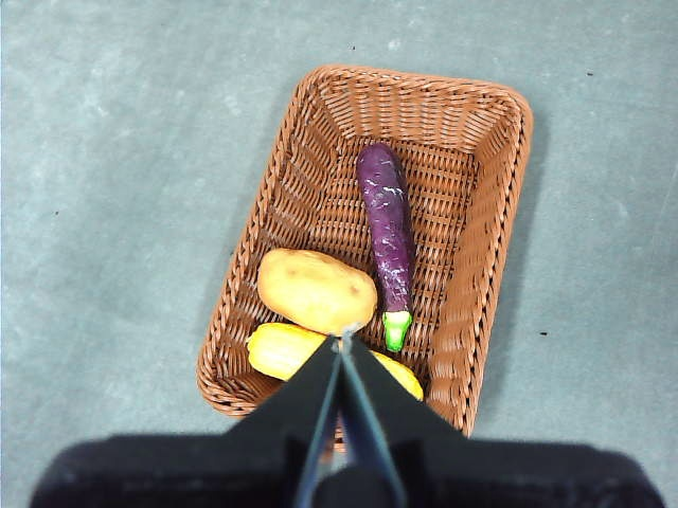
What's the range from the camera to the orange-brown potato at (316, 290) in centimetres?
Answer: The camera is 34.2 cm from the orange-brown potato at (316, 290).
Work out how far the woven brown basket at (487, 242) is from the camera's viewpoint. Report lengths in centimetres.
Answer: Approximately 34.7 cm.
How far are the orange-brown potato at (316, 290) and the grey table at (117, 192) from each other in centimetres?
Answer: It comes to 26.2 cm.
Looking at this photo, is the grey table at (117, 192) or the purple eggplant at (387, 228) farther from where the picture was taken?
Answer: That's the grey table.
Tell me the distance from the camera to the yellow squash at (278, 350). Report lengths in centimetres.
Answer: Its depth is about 34.8 cm.
